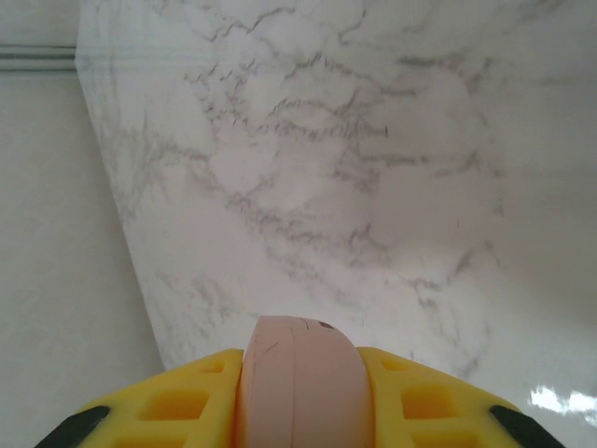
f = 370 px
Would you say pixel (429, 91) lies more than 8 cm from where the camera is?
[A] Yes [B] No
[A]
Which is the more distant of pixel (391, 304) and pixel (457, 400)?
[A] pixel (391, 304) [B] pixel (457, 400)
[A]
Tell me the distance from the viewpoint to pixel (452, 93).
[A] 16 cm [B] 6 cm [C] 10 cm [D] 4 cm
[C]
